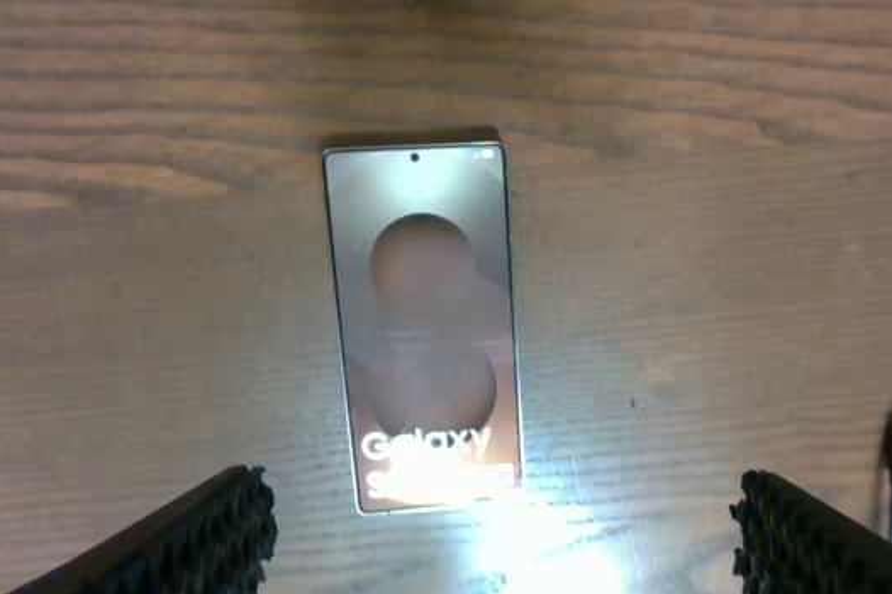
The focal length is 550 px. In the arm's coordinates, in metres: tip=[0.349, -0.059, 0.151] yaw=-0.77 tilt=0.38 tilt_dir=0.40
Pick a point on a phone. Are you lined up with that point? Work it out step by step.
Phone: pixel (416, 184)
Going straight down, the gripper lands at: (461, 347)
Gap right in the picture ≈ -0.019 m
Gap up in the picture ≈ 0.070 m
Picture right, in the arm's axes = (cos(yaw), sin(yaw)) = (cos(-0.77), sin(-0.77)) = (0.718, -0.696)
Picture up, in the arm's axes = (-sin(yaw), cos(yaw)) = (0.696, 0.718)
Move = gap right * picture right + gap up * picture up = -0.019 * (0.718, -0.696) + 0.070 * (0.696, 0.718) = (0.035, 0.063) m
Goal = tip + move = (0.349, -0.059) + (0.035, 0.063) = (0.384, 0.004) m
Distance to move = sqrt(0.035^2 + 0.063^2) = 0.072 m
Lined up (within 0.02 m)? 0.072 >= 0.02, so no
